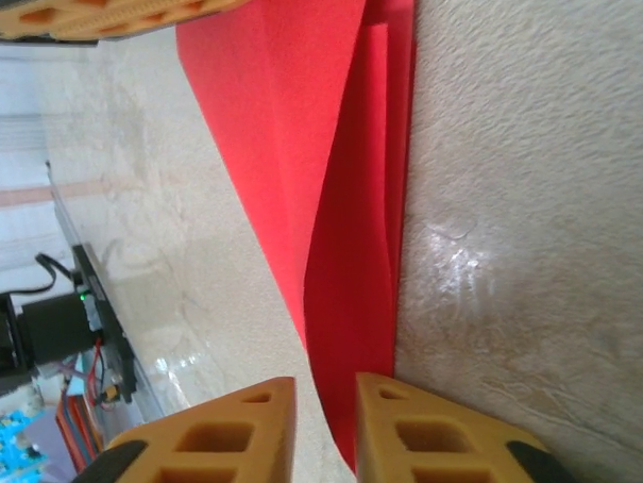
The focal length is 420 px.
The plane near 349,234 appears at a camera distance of 84 millimeters.
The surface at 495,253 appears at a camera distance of 64 millimeters.
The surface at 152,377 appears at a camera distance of 310 millimeters.
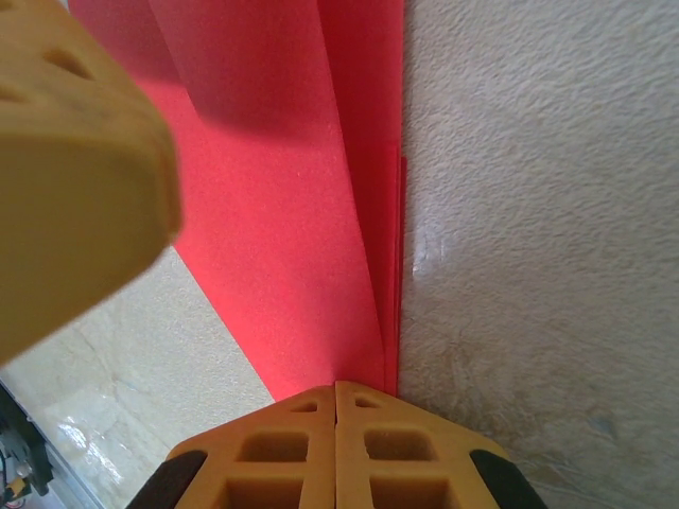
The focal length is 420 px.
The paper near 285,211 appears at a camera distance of 80 millimeters.
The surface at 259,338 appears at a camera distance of 102 millimeters.
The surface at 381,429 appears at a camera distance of 72 millimeters.
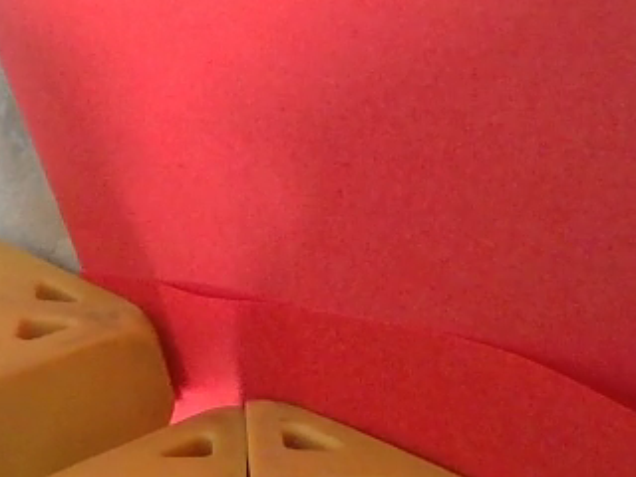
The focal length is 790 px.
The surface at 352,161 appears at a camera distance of 68 millimeters.
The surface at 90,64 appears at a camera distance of 84 millimeters.
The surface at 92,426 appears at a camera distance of 89 millimeters.
